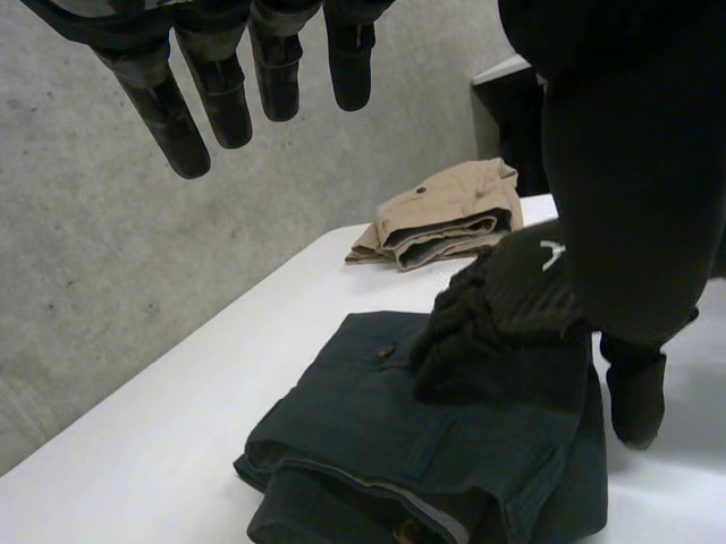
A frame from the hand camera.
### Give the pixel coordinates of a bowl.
not in the image

### What's the distance from my viewpoint to the point at (64, 102) (millimetres)? A rough figure will do.
621 mm

### What's the straight distance from the point at (357, 119) over to the beige garment at (442, 217) (millimetres)? A rough figure will do.
615 mm

### How far does the camera sit from the point at (412, 329) (millimetres)? A rough figure will do.
404 mm

